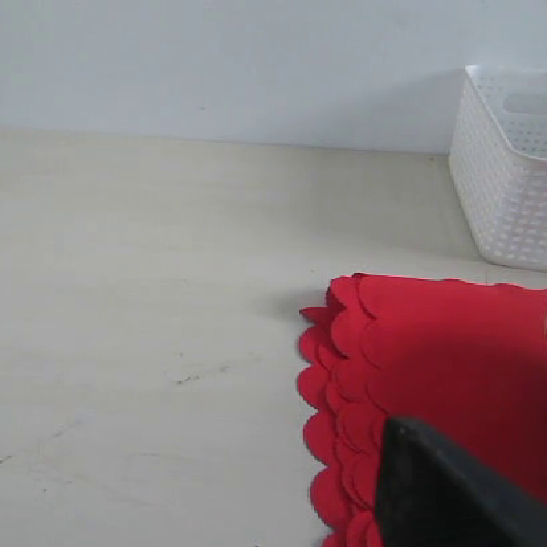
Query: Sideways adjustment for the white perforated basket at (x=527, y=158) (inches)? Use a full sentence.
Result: The lateral move that lines the hand up with the white perforated basket at (x=527, y=158) is 8.3 in to the right.
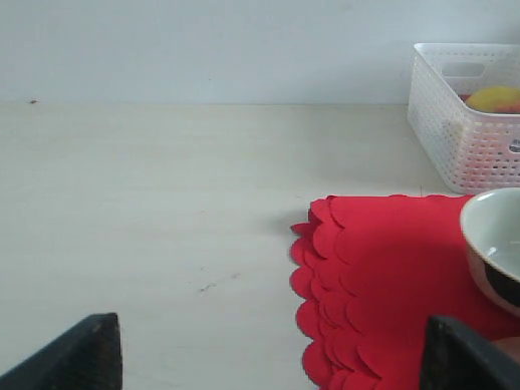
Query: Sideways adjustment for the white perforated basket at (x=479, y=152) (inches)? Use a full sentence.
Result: The lateral move that lines the hand up with the white perforated basket at (x=479, y=152) is 7.2 in to the right.
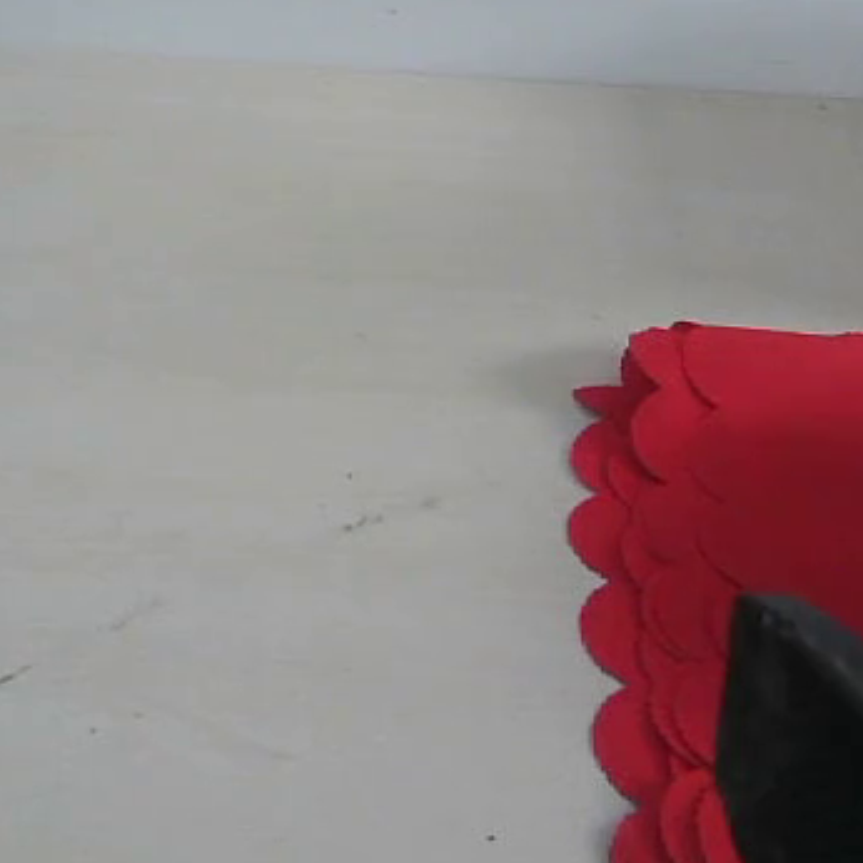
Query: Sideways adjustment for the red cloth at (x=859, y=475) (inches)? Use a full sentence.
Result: The lateral move that lines the hand up with the red cloth at (x=859, y=475) is 5.6 in to the right.
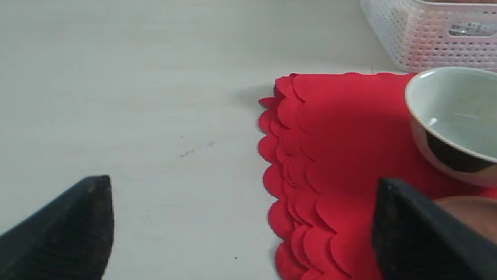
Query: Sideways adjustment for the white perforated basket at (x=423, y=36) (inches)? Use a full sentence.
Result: The lateral move that lines the hand up with the white perforated basket at (x=423, y=36) is 7.2 in to the right.
